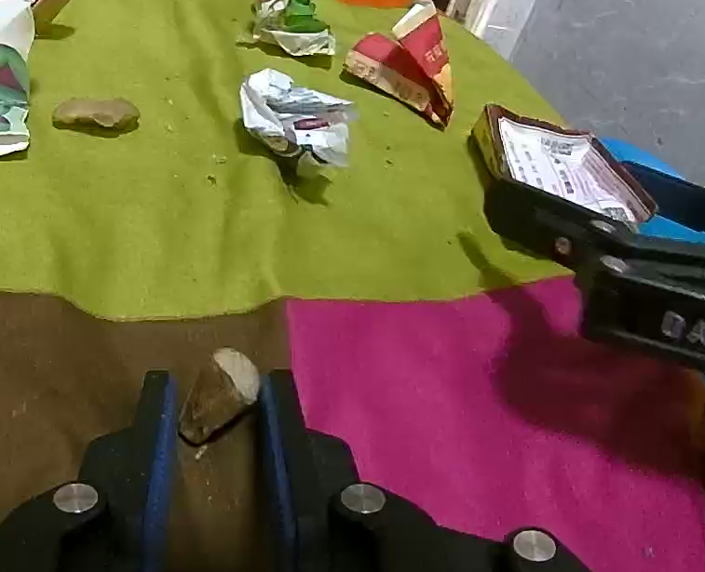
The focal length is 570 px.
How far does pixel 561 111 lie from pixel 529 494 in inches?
37.52

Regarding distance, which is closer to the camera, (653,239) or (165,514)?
(165,514)

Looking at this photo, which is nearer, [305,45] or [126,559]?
[126,559]

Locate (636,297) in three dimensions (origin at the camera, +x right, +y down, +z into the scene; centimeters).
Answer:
(6.9, 0.4, 12.5)

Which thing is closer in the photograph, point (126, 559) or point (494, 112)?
point (126, 559)

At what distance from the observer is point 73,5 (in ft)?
0.68

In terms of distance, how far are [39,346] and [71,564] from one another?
2.28 inches

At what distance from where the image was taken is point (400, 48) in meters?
0.23

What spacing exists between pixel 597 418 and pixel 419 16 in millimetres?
171

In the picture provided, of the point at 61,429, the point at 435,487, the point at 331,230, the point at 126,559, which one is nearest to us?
the point at 126,559

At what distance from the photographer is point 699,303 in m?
0.12

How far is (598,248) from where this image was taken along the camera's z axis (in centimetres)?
14.6

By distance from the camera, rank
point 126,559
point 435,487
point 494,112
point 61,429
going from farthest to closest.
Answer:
point 494,112 → point 435,487 → point 61,429 → point 126,559

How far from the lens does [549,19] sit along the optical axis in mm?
919

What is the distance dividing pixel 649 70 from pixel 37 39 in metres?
0.88

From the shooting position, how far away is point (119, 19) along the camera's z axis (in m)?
0.21

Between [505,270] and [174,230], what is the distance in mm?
115

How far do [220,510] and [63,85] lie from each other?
155mm

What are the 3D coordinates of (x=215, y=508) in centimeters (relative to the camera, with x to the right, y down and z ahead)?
(-2.6, 4.6, 10.9)

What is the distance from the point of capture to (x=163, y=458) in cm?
8.6

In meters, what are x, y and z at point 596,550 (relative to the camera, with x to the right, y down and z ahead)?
(0.072, 0.072, 0.137)

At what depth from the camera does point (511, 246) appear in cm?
21.0

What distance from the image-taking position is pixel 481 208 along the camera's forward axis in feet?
0.71
